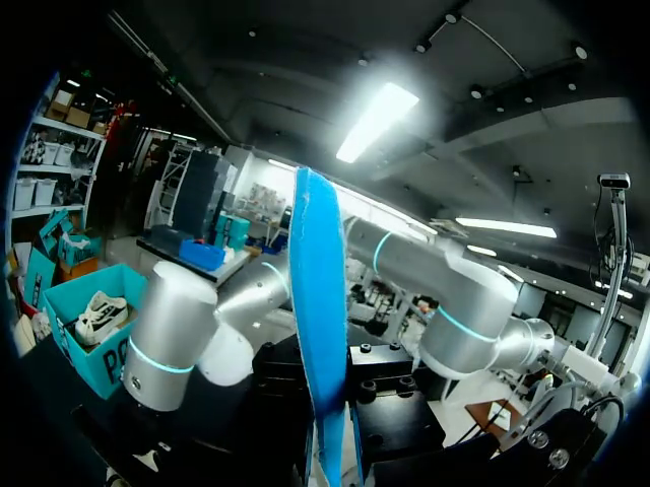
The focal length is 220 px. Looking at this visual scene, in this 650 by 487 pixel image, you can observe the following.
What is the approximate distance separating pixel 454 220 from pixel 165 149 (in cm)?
651.9

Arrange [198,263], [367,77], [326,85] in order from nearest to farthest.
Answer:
[198,263] < [367,77] < [326,85]

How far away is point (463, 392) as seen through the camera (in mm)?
1918

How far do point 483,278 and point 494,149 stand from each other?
2.804 metres

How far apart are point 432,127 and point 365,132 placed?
0.899m

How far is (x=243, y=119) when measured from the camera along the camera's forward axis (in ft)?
12.457

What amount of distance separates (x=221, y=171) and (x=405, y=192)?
402.8cm

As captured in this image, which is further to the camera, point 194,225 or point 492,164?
point 492,164

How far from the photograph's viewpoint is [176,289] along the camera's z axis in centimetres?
17.7

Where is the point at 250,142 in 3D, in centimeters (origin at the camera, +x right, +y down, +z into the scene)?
(-188.1, -250.0, 434.5)

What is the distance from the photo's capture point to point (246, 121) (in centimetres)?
393.1

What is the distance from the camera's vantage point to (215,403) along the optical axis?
0.405 metres

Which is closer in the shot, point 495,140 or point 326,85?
point 495,140

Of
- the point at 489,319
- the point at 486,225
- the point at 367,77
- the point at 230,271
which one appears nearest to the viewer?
the point at 489,319

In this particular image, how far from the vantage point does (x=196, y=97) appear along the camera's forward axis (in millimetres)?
2418

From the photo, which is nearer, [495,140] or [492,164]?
[495,140]

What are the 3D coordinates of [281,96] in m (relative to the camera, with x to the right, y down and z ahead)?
(-0.806, -2.521, 2.836)

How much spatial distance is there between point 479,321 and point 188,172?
2.088 metres

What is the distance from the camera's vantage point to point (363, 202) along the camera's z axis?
470.9 centimetres

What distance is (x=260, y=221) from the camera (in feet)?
14.944

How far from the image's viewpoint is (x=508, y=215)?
3.106 metres

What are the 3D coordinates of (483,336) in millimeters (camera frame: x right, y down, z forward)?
(228, 130, 240)

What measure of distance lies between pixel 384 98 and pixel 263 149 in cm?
365.0
